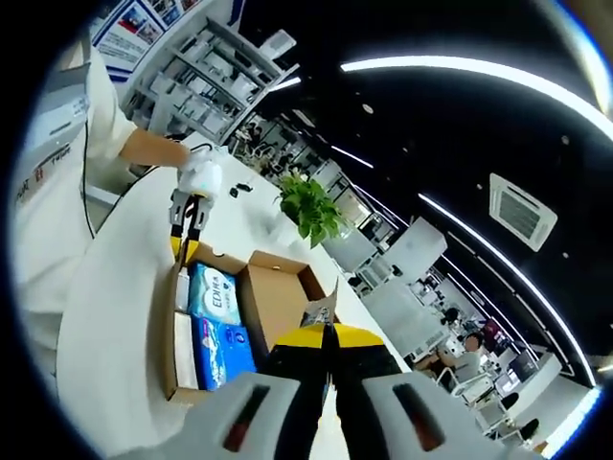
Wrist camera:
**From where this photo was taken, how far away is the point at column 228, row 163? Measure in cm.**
139.2 cm

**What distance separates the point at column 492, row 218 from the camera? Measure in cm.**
221.2 cm

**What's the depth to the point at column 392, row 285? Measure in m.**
1.185 m

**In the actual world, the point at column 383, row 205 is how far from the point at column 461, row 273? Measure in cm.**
290.3 cm

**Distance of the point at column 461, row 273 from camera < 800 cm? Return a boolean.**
true

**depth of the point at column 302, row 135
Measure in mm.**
5010 mm

